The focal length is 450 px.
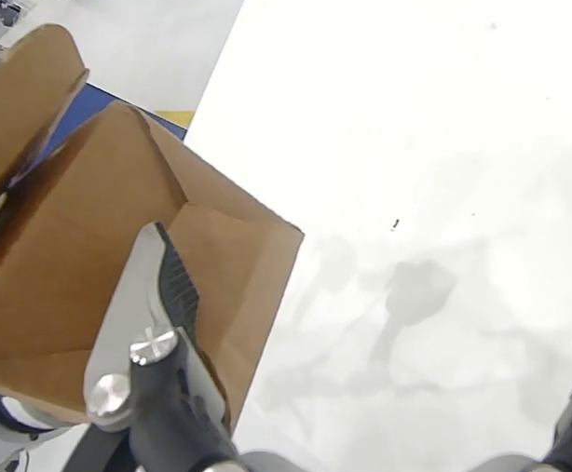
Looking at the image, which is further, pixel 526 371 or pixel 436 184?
pixel 436 184

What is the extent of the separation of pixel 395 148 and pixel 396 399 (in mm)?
226

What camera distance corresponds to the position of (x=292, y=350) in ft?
1.467

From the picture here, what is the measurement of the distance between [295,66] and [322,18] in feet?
0.249

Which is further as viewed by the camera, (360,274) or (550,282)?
(360,274)

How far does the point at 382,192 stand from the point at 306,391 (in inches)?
7.65

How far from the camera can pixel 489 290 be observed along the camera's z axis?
31.4 centimetres

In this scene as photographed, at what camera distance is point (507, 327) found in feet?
0.976

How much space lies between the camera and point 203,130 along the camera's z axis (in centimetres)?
73.3

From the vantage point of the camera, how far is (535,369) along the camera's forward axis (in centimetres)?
27.7

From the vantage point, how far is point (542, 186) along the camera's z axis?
0.304 metres

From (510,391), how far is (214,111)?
591 mm

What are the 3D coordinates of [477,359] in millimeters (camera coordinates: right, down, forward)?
(138, 90, 308)

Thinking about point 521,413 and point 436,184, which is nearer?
point 521,413

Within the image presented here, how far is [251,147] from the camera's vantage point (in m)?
0.612

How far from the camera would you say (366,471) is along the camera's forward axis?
0.351 metres

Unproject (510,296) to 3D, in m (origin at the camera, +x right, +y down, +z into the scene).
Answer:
(0.161, 0.045, 0.302)
